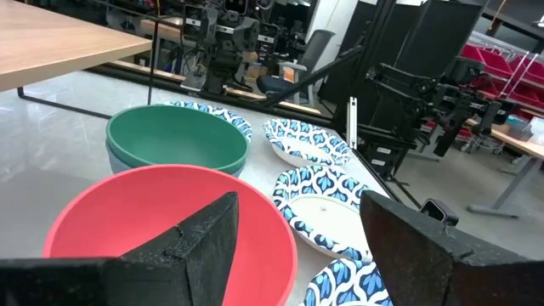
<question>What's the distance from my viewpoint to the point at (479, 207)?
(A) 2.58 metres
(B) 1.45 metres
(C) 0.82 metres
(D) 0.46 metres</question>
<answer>A</answer>
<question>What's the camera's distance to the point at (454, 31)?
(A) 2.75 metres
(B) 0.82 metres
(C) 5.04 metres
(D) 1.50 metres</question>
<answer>A</answer>
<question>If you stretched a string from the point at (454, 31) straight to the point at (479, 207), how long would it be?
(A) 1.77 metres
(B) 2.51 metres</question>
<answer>A</answer>
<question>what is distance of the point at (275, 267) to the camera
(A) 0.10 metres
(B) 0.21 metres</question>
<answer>B</answer>
